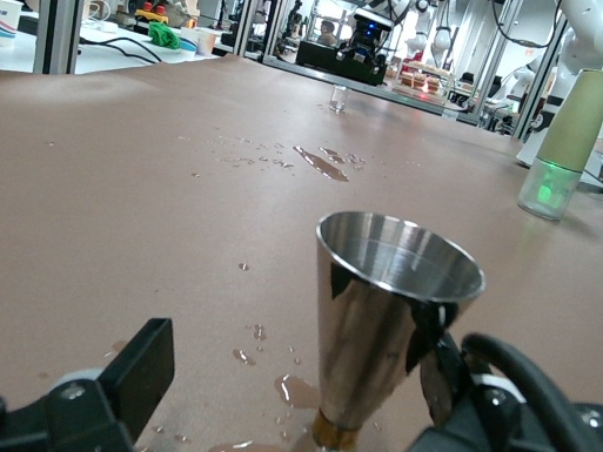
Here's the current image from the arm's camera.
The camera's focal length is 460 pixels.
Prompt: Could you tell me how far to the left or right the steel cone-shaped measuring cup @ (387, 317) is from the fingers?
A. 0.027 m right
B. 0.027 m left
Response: A

